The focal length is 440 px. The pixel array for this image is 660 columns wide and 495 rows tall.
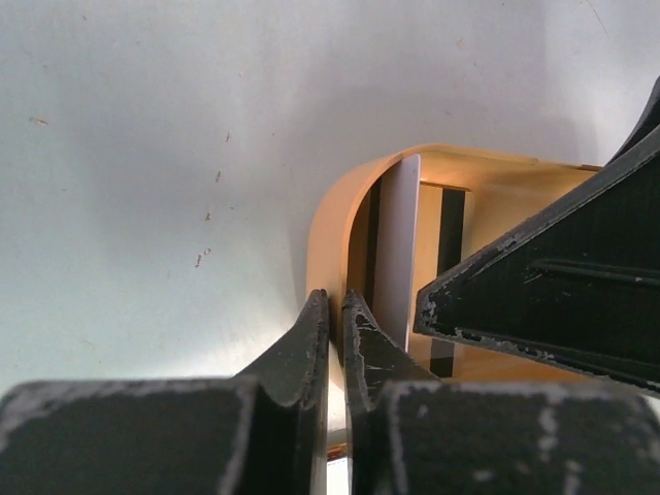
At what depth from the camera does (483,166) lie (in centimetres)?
17.3

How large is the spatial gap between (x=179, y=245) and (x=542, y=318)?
0.391 feet

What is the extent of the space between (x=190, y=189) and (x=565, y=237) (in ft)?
0.399

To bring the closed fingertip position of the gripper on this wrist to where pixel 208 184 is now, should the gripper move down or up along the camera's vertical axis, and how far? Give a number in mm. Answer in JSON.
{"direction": "up", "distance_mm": 41}

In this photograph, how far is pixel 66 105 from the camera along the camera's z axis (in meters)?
0.143

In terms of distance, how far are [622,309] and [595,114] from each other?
19.4cm

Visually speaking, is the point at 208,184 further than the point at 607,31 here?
No

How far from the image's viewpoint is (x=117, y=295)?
0.151 m

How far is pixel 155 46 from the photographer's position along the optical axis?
153mm

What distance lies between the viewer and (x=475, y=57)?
21.2 centimetres

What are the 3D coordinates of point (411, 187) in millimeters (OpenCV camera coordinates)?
(28, -20, 149)

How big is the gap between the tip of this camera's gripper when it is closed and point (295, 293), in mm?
33

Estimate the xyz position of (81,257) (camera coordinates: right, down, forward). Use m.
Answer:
(-0.081, 0.003, 0.146)

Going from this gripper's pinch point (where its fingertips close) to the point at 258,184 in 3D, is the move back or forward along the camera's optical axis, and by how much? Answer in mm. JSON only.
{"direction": "forward", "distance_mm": 21}

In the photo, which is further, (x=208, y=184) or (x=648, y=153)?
(x=208, y=184)

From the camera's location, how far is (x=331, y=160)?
182mm

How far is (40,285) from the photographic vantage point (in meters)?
0.142

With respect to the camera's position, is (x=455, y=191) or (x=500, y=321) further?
(x=455, y=191)

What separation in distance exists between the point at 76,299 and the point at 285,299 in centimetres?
7.2

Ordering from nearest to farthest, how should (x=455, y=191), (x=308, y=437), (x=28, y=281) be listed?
(x=308, y=437) < (x=28, y=281) < (x=455, y=191)

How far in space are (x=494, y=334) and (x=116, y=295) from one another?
0.398 feet

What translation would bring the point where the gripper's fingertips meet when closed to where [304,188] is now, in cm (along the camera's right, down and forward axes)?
(-1.3, -4.2, 2.9)

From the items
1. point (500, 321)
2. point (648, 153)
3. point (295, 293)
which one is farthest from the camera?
point (295, 293)

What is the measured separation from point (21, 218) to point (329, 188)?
0.106 metres

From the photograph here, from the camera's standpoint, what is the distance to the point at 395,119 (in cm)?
19.4

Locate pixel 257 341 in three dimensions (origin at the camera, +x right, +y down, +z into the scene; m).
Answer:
(-0.028, 0.036, 0.172)

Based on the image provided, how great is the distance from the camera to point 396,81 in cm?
19.4
